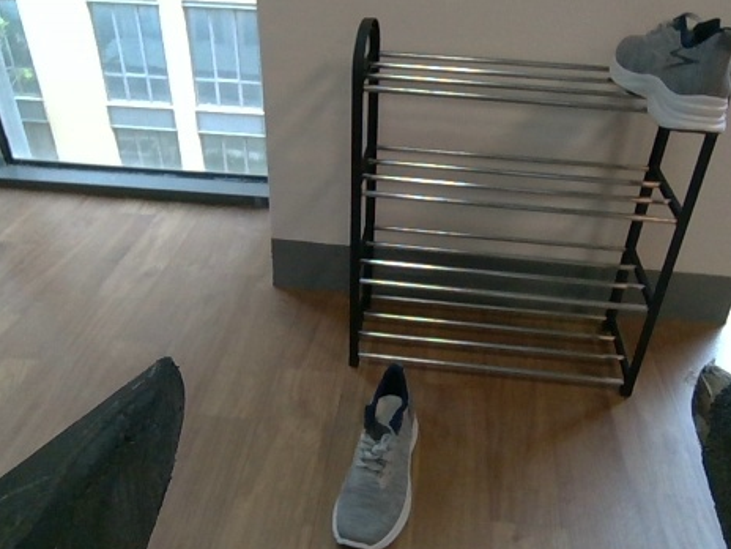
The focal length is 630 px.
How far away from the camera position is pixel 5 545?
63mm

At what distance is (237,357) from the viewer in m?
0.877

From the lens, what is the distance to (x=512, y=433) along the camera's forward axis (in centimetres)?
77.8

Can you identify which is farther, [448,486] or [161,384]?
[448,486]

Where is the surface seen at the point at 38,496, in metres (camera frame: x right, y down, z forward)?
(-0.036, 0.024, 0.070)

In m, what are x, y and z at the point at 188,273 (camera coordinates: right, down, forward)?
(-0.291, -0.002, 1.038)

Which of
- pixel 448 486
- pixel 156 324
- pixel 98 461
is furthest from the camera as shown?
pixel 156 324

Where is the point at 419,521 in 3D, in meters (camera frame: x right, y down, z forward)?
(0.059, 0.265, 0.686)

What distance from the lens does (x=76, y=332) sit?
919mm

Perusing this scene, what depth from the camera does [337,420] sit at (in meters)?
0.787

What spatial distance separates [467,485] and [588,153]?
1.486ft

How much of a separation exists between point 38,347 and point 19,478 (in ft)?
3.014

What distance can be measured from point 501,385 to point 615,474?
0.573ft

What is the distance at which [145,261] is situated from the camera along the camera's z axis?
3.508 feet

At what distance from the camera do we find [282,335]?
36.02 inches

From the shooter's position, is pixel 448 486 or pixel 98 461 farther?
pixel 448 486

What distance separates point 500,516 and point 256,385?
0.344 m

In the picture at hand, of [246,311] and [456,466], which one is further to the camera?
[246,311]

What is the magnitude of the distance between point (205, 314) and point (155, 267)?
0.168m

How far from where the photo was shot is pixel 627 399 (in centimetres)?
81.7

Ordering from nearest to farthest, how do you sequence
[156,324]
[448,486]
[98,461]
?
1. [98,461]
2. [448,486]
3. [156,324]

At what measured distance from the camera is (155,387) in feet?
0.309

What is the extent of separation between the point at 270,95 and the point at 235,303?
1.054 ft
